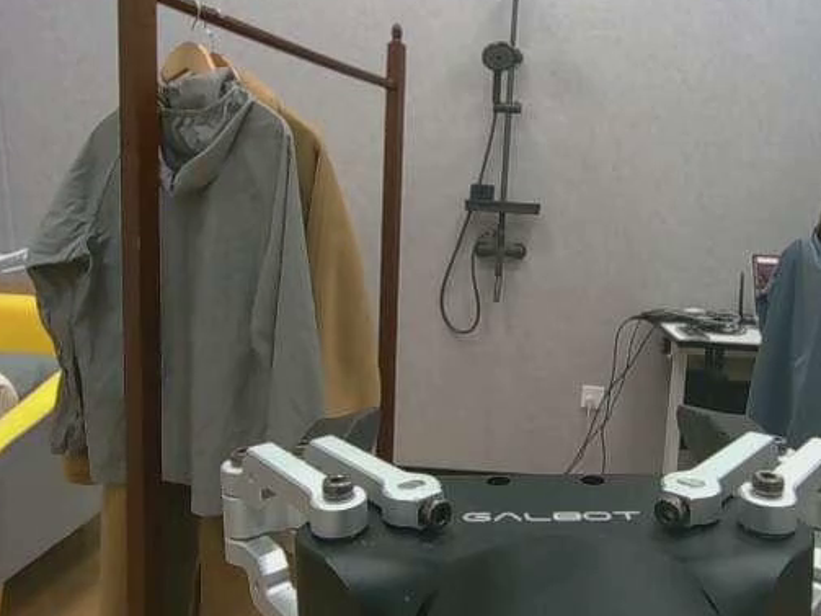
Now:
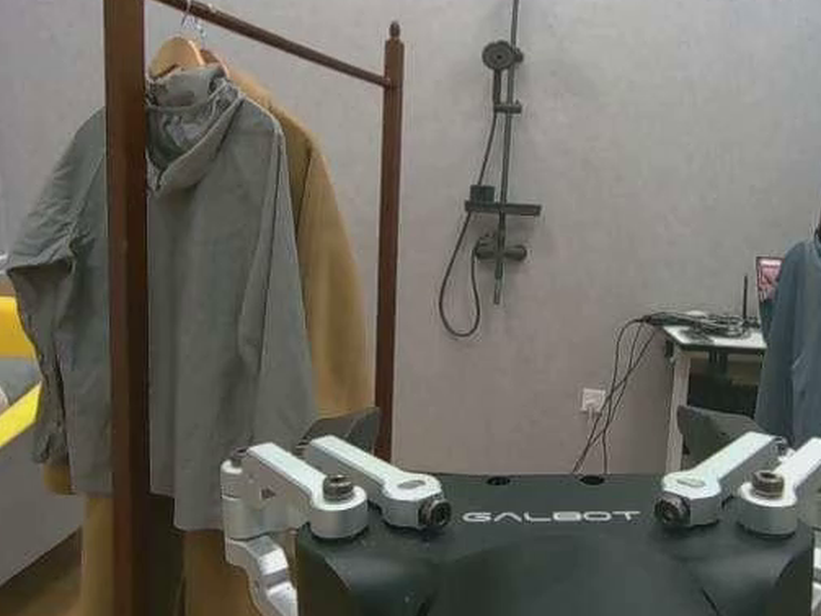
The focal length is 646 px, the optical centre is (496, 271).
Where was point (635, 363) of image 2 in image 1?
[633, 360]
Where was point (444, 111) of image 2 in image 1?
[445, 112]
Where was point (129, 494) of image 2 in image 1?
[144, 483]
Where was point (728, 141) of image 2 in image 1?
[725, 140]
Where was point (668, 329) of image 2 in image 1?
[665, 326]
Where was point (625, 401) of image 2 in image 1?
[623, 397]
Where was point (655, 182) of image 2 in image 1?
[653, 181]
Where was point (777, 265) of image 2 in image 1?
[774, 263]
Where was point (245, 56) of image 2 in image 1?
[248, 57]
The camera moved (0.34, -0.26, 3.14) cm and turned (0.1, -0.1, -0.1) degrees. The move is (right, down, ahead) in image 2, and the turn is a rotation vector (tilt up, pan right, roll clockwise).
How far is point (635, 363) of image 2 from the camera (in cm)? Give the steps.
In image 1: (633, 360)
Lens distortion: small
Without the rotation = (633, 360) rotated by (-0.1, 0.1, 0.1) degrees = (634, 361)
Parallax in y = 361 - 363 = -2 px, too small to triangulate
Depth by eye ≈ 238.0 cm
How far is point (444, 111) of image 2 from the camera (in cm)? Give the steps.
In image 1: (445, 112)
Lens distortion: small
Without the rotation = (445, 112) rotated by (-0.1, 0.1, 0.1) degrees = (446, 113)
Parallax in x = 446 - 444 = 2 px, too small to triangulate
Depth by eye ≈ 229.8 cm
